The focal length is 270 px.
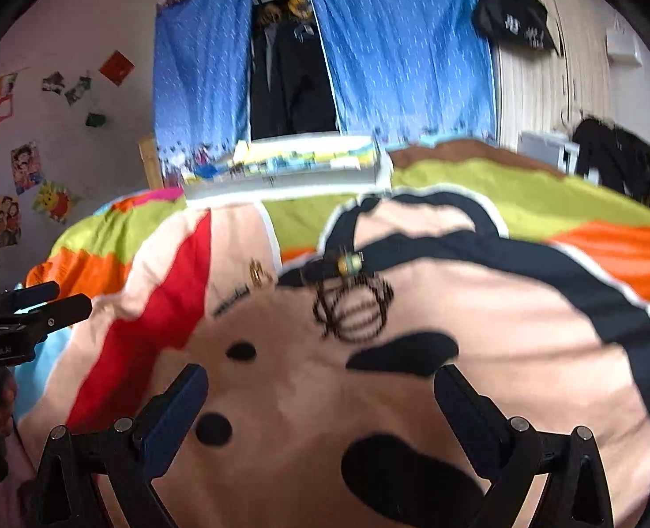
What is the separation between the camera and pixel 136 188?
6.766ft

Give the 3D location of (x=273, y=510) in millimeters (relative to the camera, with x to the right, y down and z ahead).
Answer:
(-31, 146, 110)

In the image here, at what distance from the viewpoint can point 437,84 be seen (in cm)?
80.2

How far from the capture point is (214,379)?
0.19 m

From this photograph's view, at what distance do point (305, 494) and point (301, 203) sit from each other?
1.167 ft

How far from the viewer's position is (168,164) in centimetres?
124.2

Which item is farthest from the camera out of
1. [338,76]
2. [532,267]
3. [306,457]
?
[338,76]

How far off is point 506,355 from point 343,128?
1.03 m

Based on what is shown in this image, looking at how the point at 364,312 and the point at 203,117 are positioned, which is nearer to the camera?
the point at 364,312

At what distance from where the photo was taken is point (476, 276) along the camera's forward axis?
0.26 m

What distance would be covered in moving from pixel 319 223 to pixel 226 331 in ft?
0.60

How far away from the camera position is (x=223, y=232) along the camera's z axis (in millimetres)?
403

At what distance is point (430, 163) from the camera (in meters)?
0.44

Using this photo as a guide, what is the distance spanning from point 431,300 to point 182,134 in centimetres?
145.3

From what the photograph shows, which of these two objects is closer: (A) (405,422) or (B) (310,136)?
(A) (405,422)

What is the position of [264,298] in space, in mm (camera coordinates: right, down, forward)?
(-74, 41, 321)

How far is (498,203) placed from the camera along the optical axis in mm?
329

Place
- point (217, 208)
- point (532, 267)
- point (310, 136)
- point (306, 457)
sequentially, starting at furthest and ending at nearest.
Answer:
1. point (310, 136)
2. point (217, 208)
3. point (532, 267)
4. point (306, 457)

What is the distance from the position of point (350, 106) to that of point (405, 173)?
69.1cm

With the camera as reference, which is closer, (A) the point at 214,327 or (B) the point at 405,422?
(B) the point at 405,422

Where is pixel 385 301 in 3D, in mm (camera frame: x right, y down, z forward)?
(64, 39, 279)

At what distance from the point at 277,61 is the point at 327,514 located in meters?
1.32

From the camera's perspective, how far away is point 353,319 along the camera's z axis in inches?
10.92
